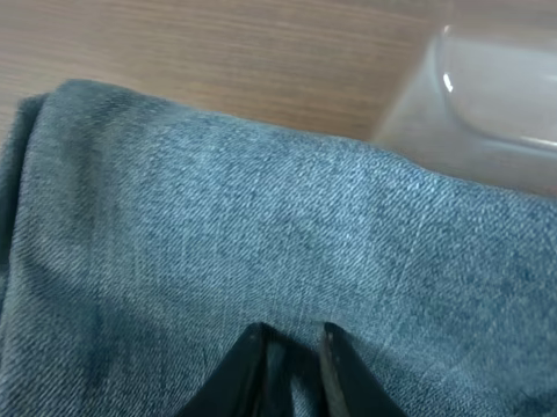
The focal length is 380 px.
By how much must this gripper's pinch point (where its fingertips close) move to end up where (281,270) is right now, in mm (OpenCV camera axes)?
(-3, -15, 18)

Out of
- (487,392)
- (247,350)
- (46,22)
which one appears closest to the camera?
(247,350)

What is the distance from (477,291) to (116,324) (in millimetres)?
110

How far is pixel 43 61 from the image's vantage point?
0.589 ft

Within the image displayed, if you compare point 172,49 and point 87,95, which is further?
point 172,49

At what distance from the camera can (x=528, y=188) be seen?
0.15m

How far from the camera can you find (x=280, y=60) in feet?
0.54

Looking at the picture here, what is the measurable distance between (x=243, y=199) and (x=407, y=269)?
0.176 feet

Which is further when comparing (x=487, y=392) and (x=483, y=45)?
(x=483, y=45)

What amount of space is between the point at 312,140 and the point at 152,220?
5.4cm

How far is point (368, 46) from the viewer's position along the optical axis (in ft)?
0.53

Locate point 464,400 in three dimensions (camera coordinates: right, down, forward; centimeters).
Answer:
(5.7, 5.9, 11.2)

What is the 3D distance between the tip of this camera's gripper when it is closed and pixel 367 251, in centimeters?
3.5

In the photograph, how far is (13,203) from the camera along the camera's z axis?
12.3 cm

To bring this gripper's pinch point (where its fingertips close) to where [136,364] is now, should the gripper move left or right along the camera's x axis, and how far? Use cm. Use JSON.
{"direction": "left", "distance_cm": 4.7}

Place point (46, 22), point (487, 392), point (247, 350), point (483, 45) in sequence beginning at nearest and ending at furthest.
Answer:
point (247, 350), point (487, 392), point (483, 45), point (46, 22)

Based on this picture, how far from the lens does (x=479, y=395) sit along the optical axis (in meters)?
0.11

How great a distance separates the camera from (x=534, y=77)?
152 millimetres

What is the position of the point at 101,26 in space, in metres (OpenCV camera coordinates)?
(-0.082, -0.085, 0.178)

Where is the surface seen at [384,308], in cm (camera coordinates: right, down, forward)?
(3.2, 3.0, 11.2)

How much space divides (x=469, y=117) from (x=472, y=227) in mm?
64

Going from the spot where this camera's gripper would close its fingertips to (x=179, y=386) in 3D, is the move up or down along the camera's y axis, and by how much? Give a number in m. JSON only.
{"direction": "down", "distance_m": 0.020}

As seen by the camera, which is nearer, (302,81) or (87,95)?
(87,95)

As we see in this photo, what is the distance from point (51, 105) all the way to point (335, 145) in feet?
0.30

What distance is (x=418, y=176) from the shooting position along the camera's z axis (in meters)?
0.11

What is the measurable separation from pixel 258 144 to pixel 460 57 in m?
0.10

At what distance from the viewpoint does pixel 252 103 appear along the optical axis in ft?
0.54
